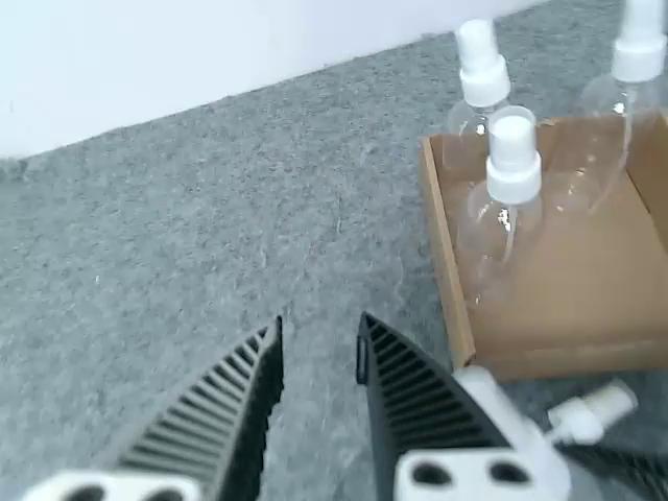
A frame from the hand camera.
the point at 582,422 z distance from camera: 9.1 inches.
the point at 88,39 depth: 15.1 inches.
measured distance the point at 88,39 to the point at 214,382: 15.3 inches.
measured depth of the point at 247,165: 14.3 inches.
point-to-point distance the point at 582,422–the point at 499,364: 1.8 inches.
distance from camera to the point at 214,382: 3.9 inches.
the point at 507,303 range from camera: 11.3 inches.
